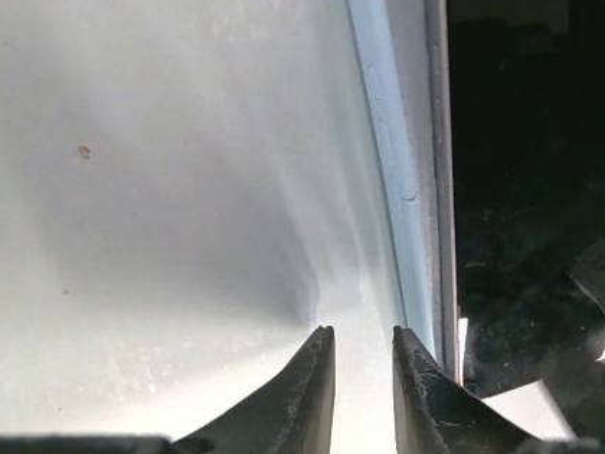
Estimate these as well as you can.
1. Tell me the distance from the camera to the phone at pixel (538, 140). Tell me briefly.
Roughly 146 mm from the viewpoint.
2. How much distance separates the camera from the point at (392, 84)? Tell me briefly.
130 mm or so.
3. Report the point-to-point distance between the point at (448, 152) and the phone at pixel (538, 140). Tell me briefly.
approx 28 mm
